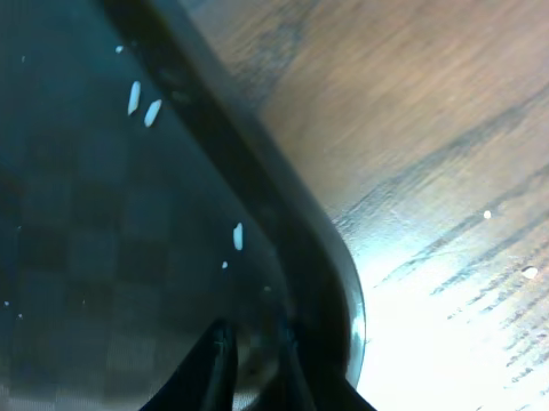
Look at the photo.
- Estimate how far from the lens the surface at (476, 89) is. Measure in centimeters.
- 9.5 cm.
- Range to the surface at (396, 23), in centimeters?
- 9.0 cm.
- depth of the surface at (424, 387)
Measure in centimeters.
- 10.7 cm.
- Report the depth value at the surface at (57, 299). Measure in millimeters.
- 93 mm.
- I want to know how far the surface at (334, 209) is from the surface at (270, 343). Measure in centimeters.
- 3.9 cm.
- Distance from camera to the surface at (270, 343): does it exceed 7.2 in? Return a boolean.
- False
